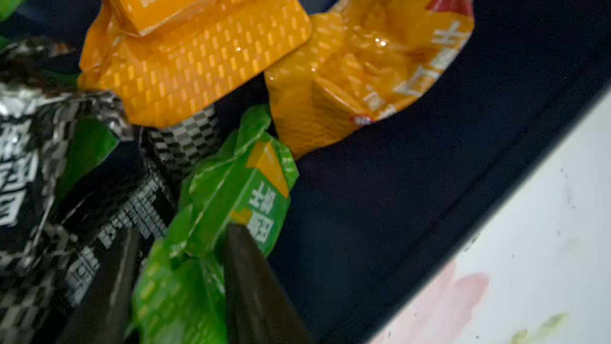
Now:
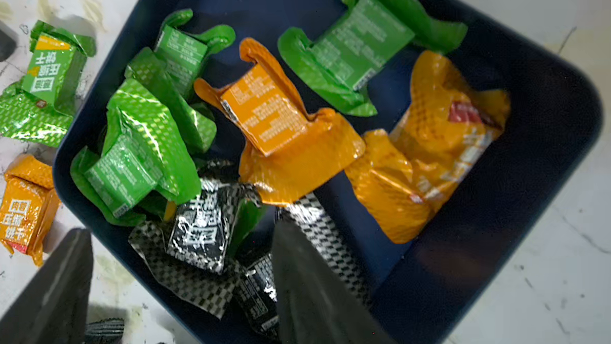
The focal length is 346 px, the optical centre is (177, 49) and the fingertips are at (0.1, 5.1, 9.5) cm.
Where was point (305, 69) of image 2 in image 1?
out of view
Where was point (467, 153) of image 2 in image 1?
[441, 58]
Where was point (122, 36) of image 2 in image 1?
out of view
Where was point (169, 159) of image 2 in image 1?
out of view
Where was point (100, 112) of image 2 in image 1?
out of view
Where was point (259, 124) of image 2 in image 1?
out of view
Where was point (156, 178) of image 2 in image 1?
out of view
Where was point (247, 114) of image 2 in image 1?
out of view
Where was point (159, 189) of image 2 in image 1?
out of view
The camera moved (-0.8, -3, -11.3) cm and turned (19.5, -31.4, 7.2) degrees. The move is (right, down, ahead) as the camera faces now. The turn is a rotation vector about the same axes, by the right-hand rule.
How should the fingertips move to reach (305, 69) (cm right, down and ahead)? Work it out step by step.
In image 1: out of view, so can't triangulate
Depth: about 19.3 cm
Right of the camera = (x - centre x) * depth / focal length = (305 - 177) * 19.3 / 346 = 7.1 cm
Down from the camera = (y - centre y) * depth / focal length = (69 - 49) * 19.3 / 346 = 1.1 cm
From the fingertips = (right, down, depth) - fingertips = (7.1, 1.1, 19.3) - (0.1, 5.1, 9.5) = (7.0, -4.0, 9.8) cm
Between the fingers? no
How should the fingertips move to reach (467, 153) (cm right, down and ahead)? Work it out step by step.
In image 1: (441, 58)
Lens distortion: small
With the camera's turn undone = (441, 58) rotated by (-19.5, 31.4, -7.2) degrees = (1153, 173)
Parallax in x = 1153 - 467 = 686 px
Pixels from centre = 1153 - 177 = 976 px
Depth = (focal length * move right - pixels from centre * move ahead) / parallax = (346 * (-0.8) - 976 * (-11.3)) / 686 = (-276.8 - (-11028.8)) / 686 = 10752 / 686 = 15.7 cm
Right of the camera: about 13.2 cm
Down from the camera: about 4.4 cm
From the fingertips = (right, down, depth) - fingertips = (13.2, 4.4, 15.7) - (0.1, 5.1, 9.5) = (13.1, -0.7, 6.2) cm
Between the fingers? no
